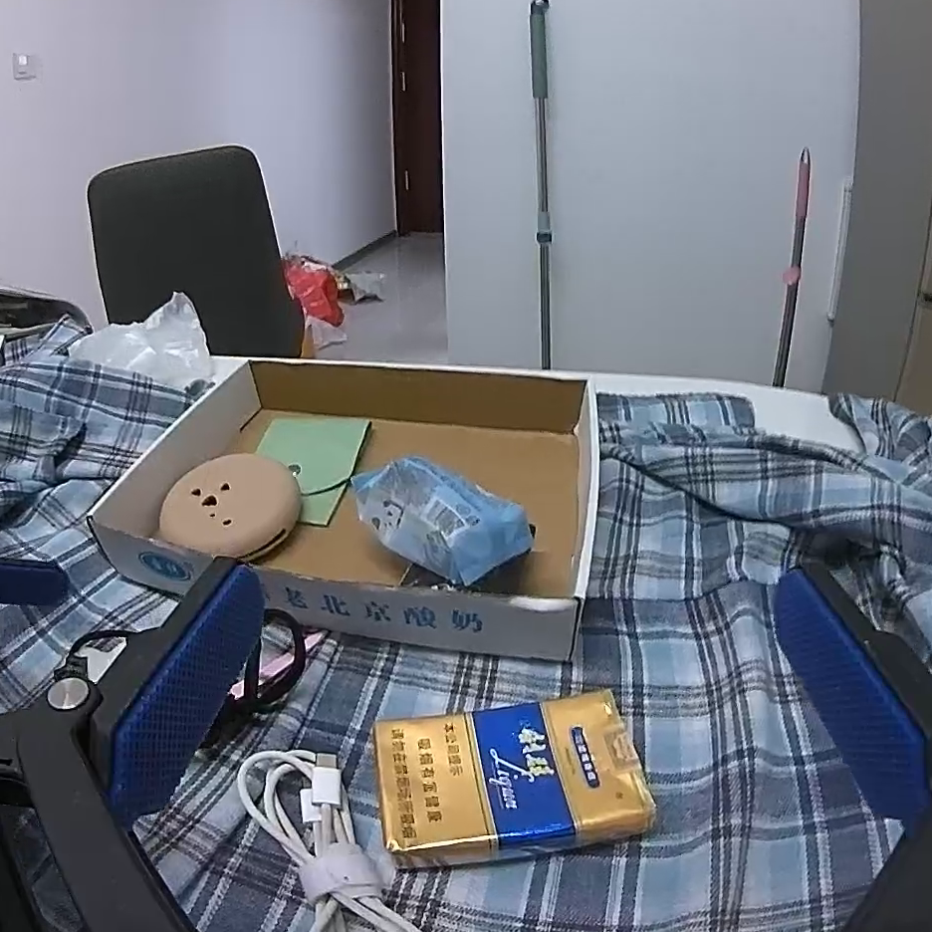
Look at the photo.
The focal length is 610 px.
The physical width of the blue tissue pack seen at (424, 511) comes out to 4.3 centimetres.
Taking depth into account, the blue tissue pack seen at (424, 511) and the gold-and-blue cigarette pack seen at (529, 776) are 11.9 centimetres apart.
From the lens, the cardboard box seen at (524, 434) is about 39.4 centimetres away.
